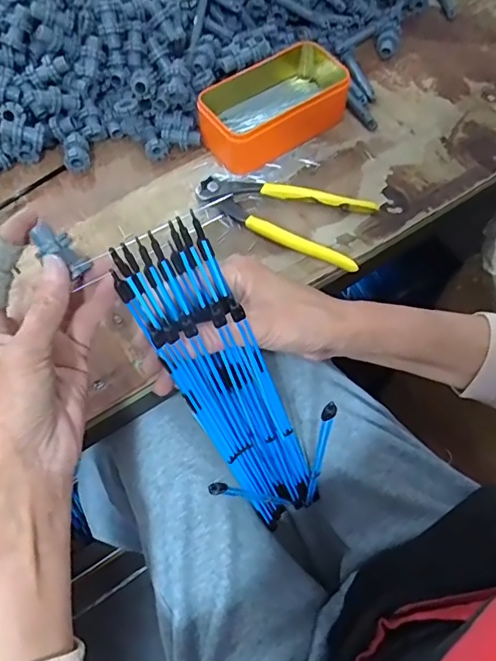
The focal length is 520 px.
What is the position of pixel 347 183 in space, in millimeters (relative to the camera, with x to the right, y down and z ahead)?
(97, -143, 500)

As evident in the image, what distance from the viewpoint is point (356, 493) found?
1.483 ft

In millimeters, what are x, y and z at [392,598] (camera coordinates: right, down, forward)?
(121, 225, 432)

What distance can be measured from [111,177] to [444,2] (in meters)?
0.435

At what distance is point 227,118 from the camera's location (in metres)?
0.518

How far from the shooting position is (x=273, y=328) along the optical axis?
32.5cm

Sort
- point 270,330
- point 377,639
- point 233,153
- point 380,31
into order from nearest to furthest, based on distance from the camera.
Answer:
point 270,330 < point 377,639 < point 233,153 < point 380,31

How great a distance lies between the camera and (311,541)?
493 mm

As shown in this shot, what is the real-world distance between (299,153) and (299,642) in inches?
17.26

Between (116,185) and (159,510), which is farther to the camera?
(116,185)

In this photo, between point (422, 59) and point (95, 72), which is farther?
point (422, 59)

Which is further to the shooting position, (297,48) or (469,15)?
(469,15)

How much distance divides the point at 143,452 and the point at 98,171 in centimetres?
27.4

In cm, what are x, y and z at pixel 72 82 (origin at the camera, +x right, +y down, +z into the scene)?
(-17.0, -23.9, 49.7)

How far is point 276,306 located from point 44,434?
156mm

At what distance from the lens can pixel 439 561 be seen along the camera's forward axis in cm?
44.7

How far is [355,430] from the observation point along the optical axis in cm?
46.2

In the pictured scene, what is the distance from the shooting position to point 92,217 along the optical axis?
48.1 cm

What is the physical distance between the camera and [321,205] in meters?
0.475

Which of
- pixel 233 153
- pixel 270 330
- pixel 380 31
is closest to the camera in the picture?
pixel 270 330

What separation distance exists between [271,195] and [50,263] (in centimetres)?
24.6

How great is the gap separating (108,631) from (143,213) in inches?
32.76

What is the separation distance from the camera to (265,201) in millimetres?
484
